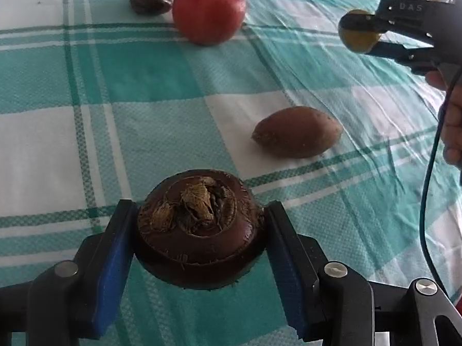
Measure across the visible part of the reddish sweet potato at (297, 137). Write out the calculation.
Physical size ≈ 3.8 cm
Opposite edges: (297, 106), (297, 159)
Apparent size = 159 − 106 = 53 px
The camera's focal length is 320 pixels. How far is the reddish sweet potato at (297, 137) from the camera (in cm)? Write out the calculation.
Distance from the camera = focal length × physical size ÷ apparent size = 320 × 3.8 ÷ 53 = 22.9 cm
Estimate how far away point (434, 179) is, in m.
0.274
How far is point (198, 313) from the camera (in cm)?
15.1
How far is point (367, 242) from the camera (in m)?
0.204
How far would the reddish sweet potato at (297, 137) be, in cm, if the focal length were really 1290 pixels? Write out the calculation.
Distance from the camera = focal length × physical size ÷ apparent size = 1290 × 3.8 ÷ 53 = 92.5 cm
